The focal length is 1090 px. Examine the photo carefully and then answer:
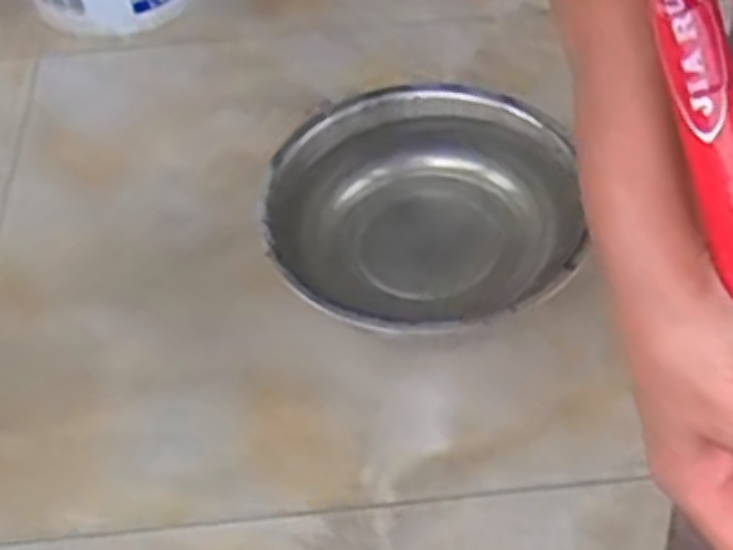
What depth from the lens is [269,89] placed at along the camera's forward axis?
1.434 metres

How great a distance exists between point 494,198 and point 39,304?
1.691 ft

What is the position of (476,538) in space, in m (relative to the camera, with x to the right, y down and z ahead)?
(0.105, 0.248, 1.042)

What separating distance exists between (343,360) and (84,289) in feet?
1.014

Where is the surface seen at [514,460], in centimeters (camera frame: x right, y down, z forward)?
(14.6, 18.1, 107.6)

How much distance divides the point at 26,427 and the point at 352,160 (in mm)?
447

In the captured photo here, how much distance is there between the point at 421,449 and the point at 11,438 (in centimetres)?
41.1

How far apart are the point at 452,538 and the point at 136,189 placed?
0.590m

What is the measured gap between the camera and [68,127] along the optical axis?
1.408m

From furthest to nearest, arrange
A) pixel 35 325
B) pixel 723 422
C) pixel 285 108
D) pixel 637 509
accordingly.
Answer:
1. pixel 285 108
2. pixel 35 325
3. pixel 637 509
4. pixel 723 422

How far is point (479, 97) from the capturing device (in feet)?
4.127

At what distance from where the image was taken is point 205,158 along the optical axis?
137.0cm

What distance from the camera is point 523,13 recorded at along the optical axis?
1.467 m

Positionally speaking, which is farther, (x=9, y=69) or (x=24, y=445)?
(x=9, y=69)

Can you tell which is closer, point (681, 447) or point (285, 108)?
point (681, 447)

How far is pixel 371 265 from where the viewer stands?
4.065ft

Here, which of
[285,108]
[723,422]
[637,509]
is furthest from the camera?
[285,108]

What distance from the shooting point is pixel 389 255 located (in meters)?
1.258

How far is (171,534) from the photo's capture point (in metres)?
1.054

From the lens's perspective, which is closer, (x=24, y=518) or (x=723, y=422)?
(x=723, y=422)

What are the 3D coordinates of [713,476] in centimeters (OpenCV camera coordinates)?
(12.0, 7.0, 37.6)

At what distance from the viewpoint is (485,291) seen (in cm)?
114.9

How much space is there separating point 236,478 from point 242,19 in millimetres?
697
